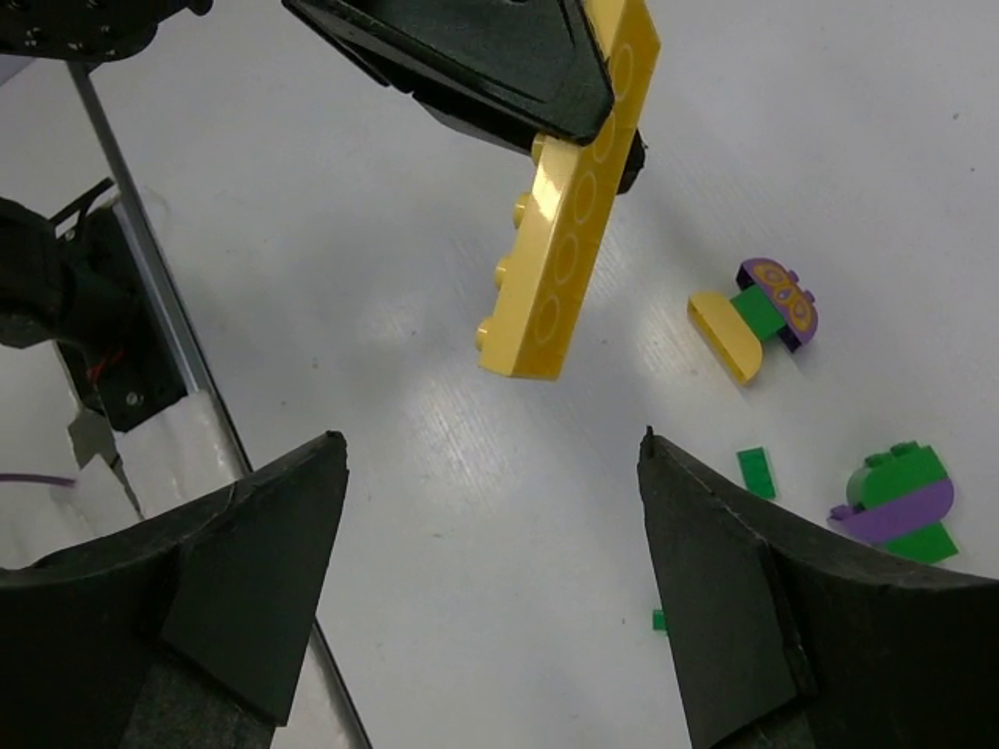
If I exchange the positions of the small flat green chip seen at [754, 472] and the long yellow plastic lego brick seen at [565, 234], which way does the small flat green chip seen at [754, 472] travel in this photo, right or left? left
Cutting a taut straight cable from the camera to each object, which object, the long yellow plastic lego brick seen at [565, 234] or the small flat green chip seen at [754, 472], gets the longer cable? the small flat green chip
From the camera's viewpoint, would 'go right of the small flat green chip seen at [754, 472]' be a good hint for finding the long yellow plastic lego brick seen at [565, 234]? no
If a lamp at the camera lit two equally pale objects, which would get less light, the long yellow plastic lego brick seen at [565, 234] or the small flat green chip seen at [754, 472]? the small flat green chip
